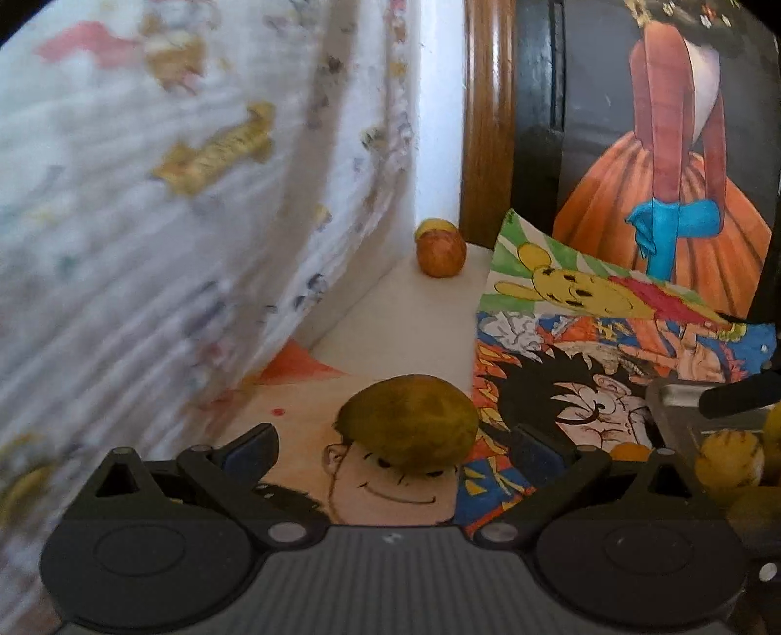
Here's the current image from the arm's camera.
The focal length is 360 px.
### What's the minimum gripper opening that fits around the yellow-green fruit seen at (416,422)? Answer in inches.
2.5 in.

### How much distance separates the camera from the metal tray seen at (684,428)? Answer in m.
0.203 m.

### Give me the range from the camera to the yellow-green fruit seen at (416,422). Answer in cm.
16.6 cm.

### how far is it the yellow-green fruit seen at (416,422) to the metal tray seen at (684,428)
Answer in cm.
21.6 cm.

